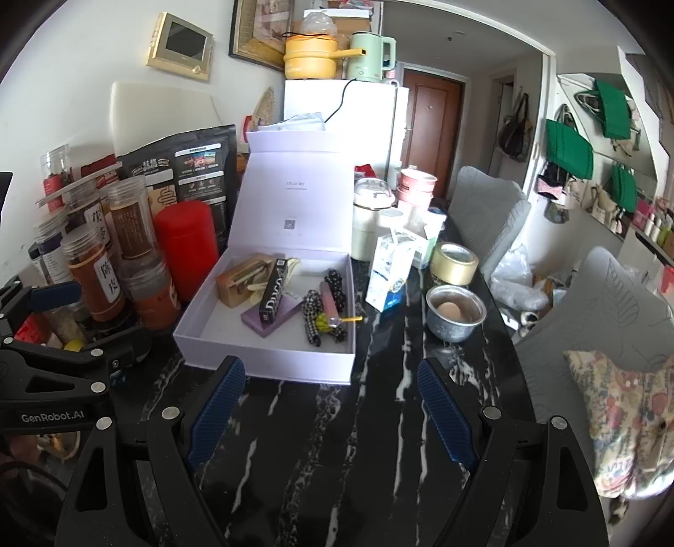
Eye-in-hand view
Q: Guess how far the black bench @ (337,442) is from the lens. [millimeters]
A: 243 mm
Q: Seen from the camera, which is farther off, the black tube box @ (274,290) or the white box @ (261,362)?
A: the black tube box
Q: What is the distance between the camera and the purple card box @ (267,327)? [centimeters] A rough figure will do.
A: 35 cm
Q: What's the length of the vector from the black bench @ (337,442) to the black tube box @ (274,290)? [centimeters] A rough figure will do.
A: 22 cm
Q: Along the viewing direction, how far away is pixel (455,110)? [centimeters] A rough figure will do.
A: 281 cm
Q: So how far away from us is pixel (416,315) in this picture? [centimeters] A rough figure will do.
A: 42 cm
